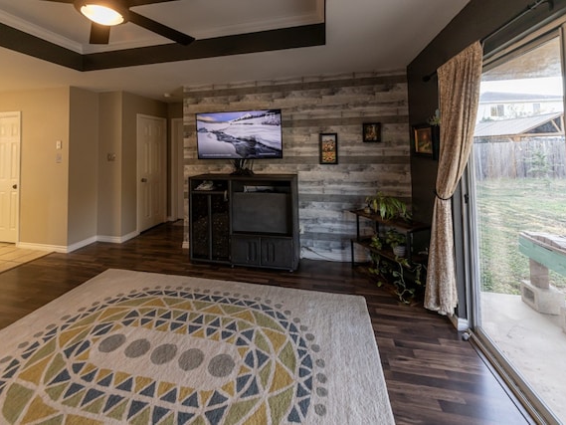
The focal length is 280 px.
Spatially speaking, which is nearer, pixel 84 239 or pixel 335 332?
pixel 335 332

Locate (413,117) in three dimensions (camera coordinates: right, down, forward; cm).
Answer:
(150, -110, 332)

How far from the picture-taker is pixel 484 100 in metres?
2.08

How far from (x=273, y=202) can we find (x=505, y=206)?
222 cm

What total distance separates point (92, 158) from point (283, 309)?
4.05 meters

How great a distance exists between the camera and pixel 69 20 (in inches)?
103

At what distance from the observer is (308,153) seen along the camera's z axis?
381cm

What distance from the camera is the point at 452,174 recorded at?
2.18 meters

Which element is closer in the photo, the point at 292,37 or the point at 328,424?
the point at 328,424

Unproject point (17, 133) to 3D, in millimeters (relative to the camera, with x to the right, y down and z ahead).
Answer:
(-4194, -1241, 4203)

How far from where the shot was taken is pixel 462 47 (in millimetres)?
2188

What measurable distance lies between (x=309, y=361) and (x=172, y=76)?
370cm

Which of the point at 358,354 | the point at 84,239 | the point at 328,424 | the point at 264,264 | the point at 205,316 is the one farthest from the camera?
the point at 84,239

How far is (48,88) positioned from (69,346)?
13.1 ft

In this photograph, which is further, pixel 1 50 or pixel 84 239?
pixel 84 239

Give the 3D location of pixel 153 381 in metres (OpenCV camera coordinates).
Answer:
(-0.76, 0.99, 1.60)

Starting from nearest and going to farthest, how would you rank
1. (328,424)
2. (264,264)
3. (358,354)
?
(328,424), (358,354), (264,264)

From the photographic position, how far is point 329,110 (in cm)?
370

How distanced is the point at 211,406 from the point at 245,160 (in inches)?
120

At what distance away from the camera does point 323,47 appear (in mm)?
2810

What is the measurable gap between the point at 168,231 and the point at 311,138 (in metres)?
3.28

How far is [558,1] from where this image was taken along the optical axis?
1371 millimetres

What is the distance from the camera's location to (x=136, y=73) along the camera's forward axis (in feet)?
11.4
